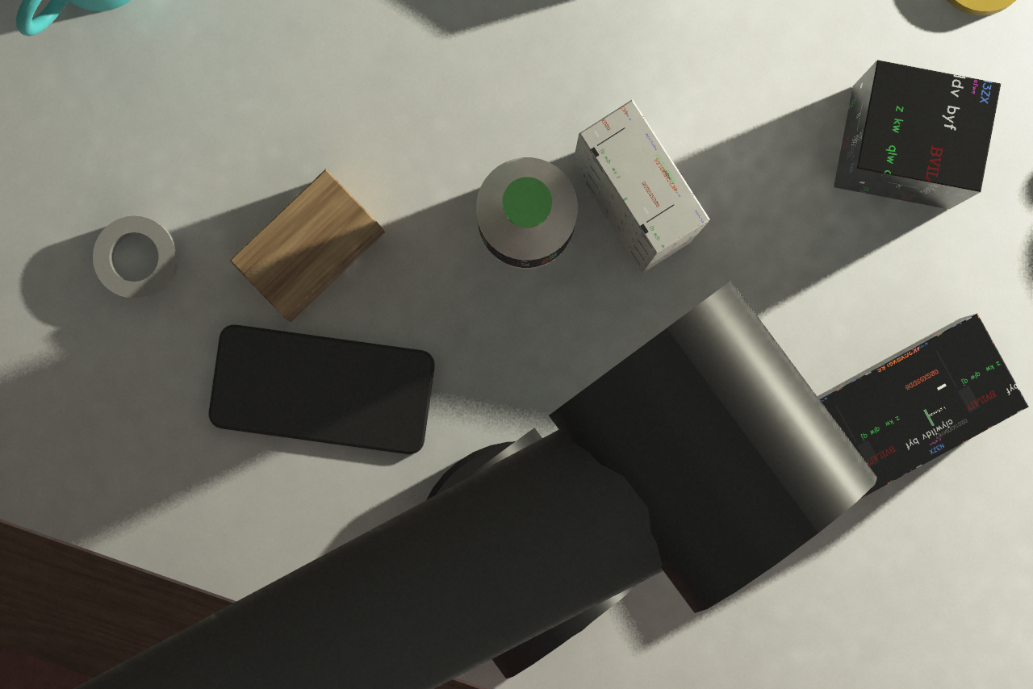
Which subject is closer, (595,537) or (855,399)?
(595,537)

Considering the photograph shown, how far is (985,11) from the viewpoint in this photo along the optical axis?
1.901 m

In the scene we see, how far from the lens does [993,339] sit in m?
1.911

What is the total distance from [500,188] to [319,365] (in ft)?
0.648

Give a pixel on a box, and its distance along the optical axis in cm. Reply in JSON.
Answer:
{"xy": [917, 135], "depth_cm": 178.4}

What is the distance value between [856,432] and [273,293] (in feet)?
1.247

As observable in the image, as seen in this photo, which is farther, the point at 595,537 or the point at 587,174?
the point at 587,174

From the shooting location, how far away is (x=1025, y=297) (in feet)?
6.272

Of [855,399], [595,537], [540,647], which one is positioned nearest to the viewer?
[595,537]

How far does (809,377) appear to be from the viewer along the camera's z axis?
1.910 metres

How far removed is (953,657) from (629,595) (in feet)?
0.706

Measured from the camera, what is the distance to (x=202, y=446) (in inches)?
75.13

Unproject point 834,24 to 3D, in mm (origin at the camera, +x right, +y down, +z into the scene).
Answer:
(209, -210, 1918)

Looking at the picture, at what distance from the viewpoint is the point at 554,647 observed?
170.0 centimetres

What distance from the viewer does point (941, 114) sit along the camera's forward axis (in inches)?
70.24

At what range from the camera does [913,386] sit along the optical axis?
183.6cm

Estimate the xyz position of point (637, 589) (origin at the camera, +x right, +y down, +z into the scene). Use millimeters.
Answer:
(79, 160, 1905)

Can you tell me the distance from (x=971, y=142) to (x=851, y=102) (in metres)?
0.136
